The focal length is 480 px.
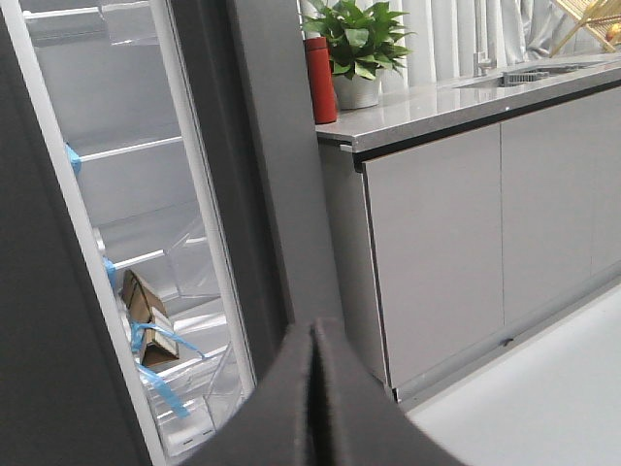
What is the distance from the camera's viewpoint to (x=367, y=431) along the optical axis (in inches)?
2.73

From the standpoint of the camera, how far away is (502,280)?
1596 mm

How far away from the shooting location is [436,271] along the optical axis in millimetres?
1425

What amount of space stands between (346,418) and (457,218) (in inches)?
56.03

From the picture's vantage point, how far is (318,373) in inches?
3.53

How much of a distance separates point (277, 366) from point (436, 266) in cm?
139.0

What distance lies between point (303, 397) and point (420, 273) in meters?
1.360

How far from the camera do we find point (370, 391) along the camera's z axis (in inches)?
3.20

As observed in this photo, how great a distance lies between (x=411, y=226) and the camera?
134.0cm

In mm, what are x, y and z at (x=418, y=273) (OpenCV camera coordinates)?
(323, 149, 1389)

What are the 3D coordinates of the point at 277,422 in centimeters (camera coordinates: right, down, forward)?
(-0.4, 3.0, 7.2)

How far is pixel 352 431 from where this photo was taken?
6.9 centimetres

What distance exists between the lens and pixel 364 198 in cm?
122.1

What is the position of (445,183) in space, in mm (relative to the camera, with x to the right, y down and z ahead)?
(396, -108, 1369)

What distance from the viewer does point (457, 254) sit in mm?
1457
